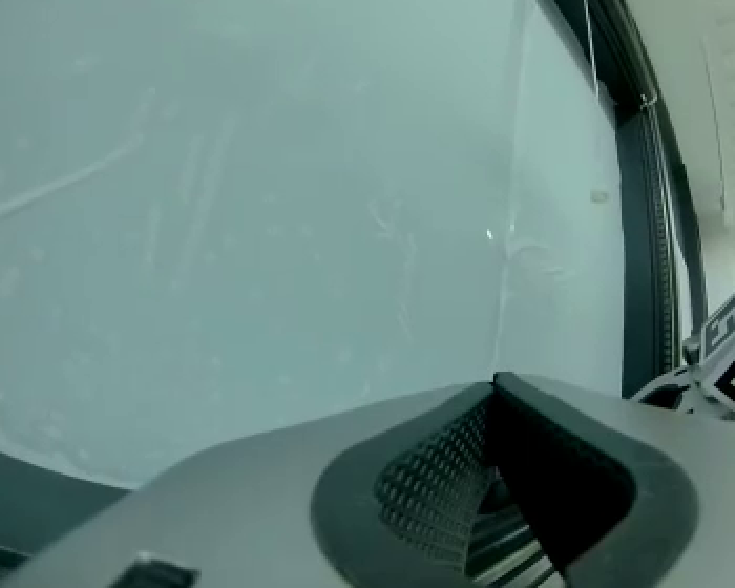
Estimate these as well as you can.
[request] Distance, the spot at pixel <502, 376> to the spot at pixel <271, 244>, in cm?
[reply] 11.9 centimetres
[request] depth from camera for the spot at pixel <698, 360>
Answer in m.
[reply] 0.159 metres
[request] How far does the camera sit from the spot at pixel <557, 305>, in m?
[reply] 0.303 metres
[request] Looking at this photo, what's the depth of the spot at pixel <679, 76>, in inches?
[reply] 34.5 inches
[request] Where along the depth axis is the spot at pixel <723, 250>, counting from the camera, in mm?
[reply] 1596 millimetres
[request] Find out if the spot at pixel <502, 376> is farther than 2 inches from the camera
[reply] yes
